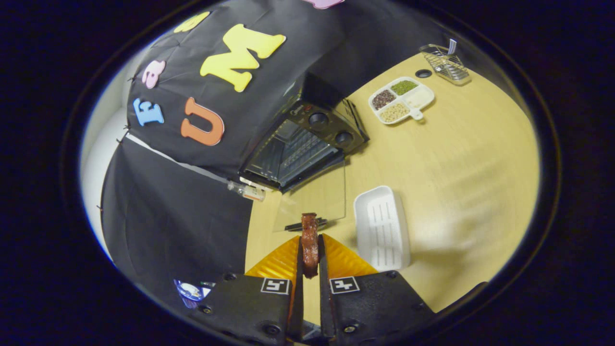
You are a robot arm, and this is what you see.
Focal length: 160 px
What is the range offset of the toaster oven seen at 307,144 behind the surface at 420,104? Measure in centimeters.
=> approx. 24.4 centimeters
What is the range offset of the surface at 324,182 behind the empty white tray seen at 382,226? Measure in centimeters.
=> approx. 19.4 centimeters
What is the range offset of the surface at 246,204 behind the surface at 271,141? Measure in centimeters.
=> approx. 42.4 centimeters
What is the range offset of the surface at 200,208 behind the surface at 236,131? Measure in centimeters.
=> approx. 11.1 centimeters
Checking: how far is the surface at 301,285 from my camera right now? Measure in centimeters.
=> approx. 6.5 centimeters
